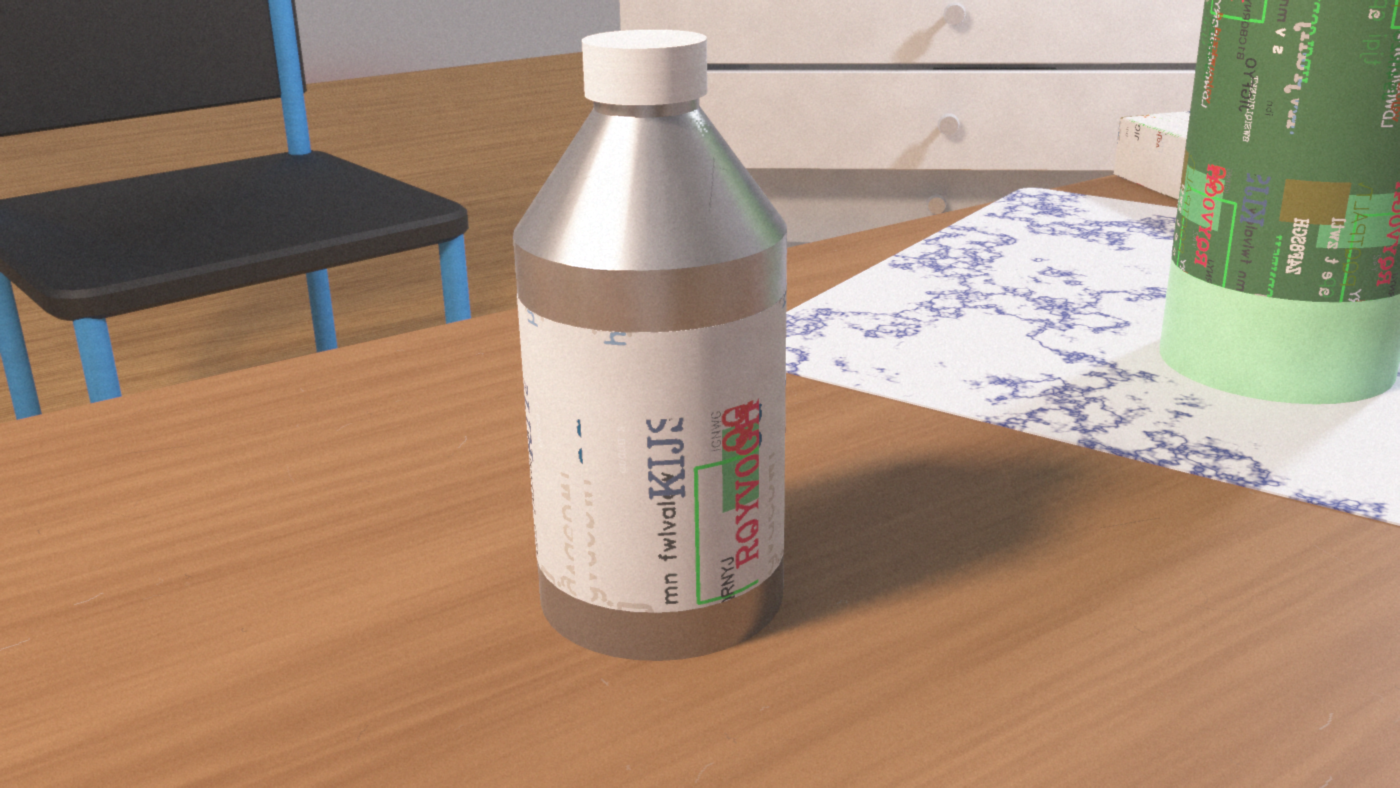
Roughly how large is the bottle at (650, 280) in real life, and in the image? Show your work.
Actual size: about 16.0 cm
Edge pixels: (650, 30), (650, 660)
Size in pixels = 660 - 30 = 630 px
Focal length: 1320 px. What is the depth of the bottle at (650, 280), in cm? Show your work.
Distance = focal length * actual size / size in pixels = 1320 * 16.0 / 630 = 33.5 cm
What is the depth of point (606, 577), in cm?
33.9
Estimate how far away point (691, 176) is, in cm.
31.1
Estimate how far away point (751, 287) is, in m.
0.317
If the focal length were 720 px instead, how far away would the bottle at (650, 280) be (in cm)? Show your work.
Distance = focal length * actual size / size in pixels = 720 * 16.0 / 630 = 18.3 cm
